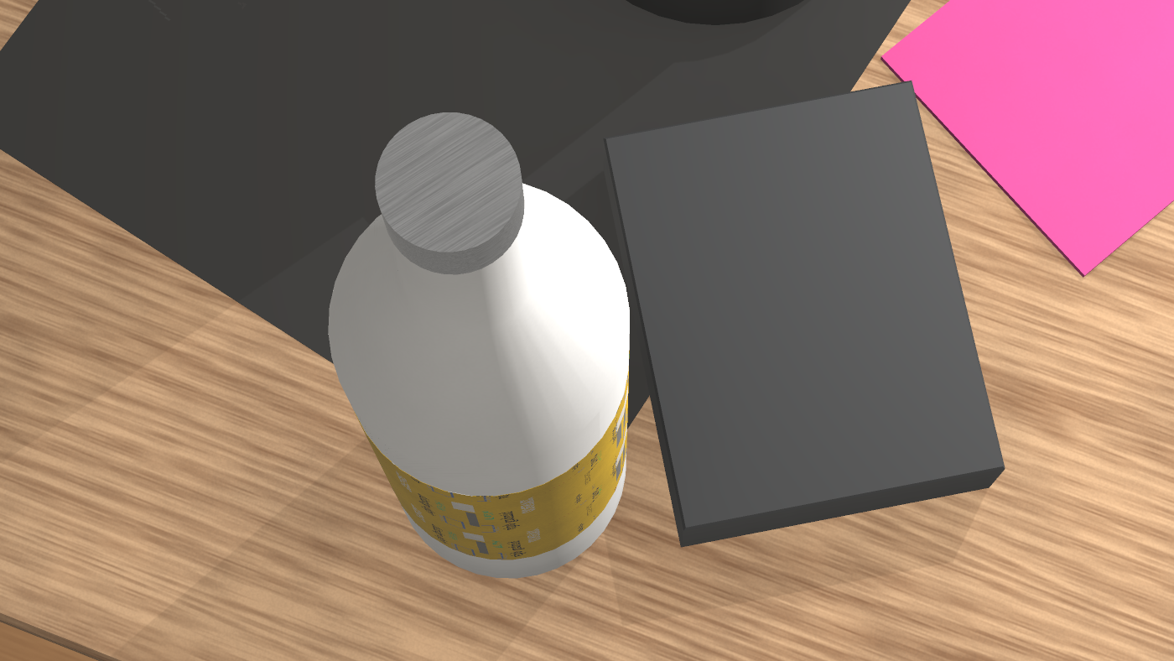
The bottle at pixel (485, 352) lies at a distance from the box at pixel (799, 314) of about 22.3 cm.
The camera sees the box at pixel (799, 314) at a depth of 75.2 cm.
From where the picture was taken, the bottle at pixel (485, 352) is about 54.9 cm away.
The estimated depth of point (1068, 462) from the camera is 77.5 cm.
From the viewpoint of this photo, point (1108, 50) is 80.7 cm away.
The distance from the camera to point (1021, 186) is 79.5 cm.
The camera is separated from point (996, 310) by 78.7 cm.
